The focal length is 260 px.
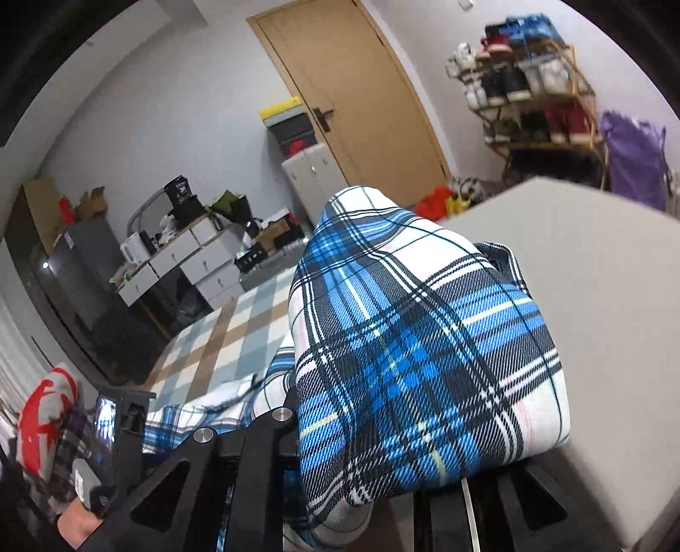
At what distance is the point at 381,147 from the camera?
1748 millimetres

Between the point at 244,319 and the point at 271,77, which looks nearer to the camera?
the point at 244,319

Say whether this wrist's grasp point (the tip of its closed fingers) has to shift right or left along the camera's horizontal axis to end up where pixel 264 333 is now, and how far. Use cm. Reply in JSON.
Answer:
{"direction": "left", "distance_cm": 15.8}

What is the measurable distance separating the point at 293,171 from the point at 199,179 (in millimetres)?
771

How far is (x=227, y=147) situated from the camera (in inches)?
58.33

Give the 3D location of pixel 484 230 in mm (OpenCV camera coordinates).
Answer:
(214, -97, 363)

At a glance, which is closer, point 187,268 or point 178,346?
point 178,346

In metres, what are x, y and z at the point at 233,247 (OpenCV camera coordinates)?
(-0.709, -0.280, 1.521)

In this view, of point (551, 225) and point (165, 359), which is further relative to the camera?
point (165, 359)

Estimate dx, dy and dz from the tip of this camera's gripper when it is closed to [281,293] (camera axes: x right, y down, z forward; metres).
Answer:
(-0.149, -0.034, 0.453)

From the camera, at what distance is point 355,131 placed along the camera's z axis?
1.650 meters

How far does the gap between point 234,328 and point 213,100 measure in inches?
67.53

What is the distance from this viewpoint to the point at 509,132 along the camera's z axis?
0.862 m

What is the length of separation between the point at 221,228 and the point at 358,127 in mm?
1185

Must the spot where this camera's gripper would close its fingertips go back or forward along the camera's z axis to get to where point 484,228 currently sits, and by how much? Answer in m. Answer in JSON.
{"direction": "forward", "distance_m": 0.238}

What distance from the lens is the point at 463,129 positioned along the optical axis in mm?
1409

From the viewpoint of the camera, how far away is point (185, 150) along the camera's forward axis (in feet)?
4.548

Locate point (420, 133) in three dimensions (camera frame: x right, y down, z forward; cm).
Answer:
(57.5, -125.0, 173.9)

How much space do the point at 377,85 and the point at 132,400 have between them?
7.005 ft

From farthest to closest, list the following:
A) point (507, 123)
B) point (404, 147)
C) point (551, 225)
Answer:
1. point (404, 147)
2. point (507, 123)
3. point (551, 225)

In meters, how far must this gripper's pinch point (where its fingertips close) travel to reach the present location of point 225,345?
0.451

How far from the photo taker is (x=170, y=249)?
4.330ft

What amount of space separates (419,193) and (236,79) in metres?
1.679

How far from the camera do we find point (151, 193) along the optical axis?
144.2cm

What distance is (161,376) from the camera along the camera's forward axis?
505 millimetres

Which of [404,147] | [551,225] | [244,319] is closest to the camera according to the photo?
[551,225]

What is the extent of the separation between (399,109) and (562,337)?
6.667 ft
